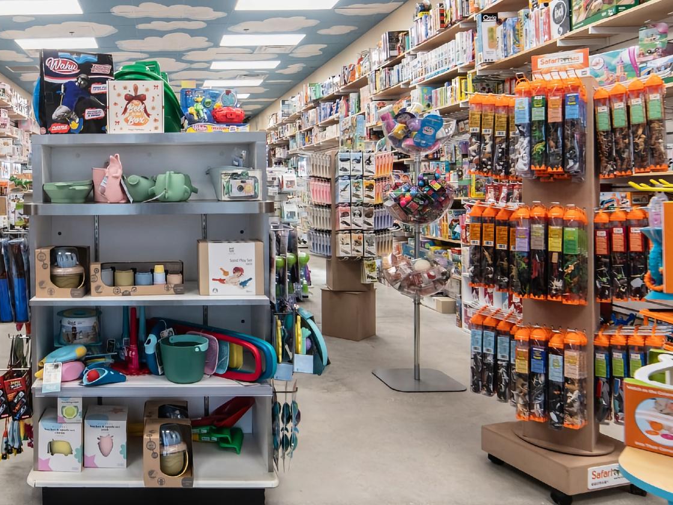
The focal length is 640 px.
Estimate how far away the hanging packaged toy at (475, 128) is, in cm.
286.5
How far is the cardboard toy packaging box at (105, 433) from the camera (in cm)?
252.1
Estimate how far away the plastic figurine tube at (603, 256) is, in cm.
258.6
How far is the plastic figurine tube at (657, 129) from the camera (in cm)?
247.9
